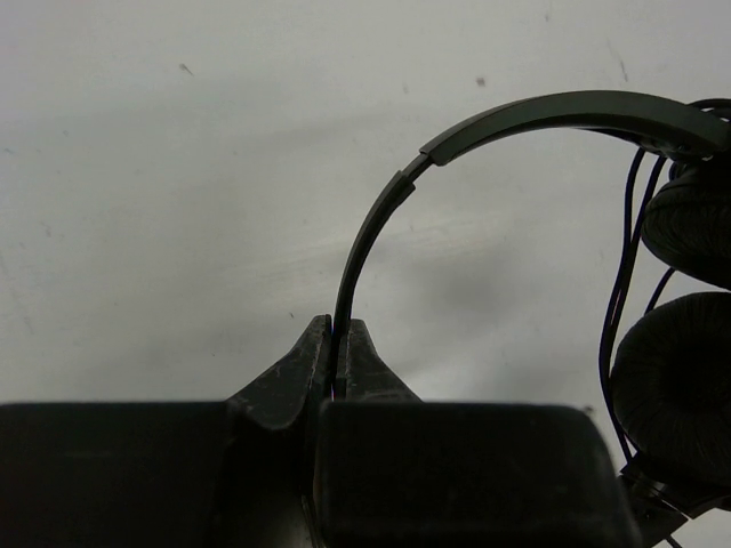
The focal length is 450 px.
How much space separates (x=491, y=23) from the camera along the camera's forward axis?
1.037ft

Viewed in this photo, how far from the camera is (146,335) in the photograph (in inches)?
11.26

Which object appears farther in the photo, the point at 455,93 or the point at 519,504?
the point at 455,93

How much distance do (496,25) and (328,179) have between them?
16.5 centimetres

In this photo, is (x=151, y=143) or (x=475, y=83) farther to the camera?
(x=475, y=83)

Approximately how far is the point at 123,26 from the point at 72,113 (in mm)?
67

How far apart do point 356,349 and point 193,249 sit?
211 mm

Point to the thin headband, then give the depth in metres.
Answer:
(527, 114), 0.109 metres

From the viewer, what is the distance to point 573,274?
314 millimetres

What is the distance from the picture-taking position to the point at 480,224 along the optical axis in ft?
1.014

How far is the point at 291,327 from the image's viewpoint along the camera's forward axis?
0.294m

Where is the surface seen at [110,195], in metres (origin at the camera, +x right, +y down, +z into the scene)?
(-0.159, -0.053, 0.287)

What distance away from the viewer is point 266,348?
0.292m

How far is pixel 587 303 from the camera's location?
314 millimetres

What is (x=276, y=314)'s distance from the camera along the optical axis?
29.4 cm

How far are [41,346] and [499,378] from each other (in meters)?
0.299

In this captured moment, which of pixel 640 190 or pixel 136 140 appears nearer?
pixel 136 140

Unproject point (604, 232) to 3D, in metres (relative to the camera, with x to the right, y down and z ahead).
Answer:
(0.177, -0.033, 0.317)
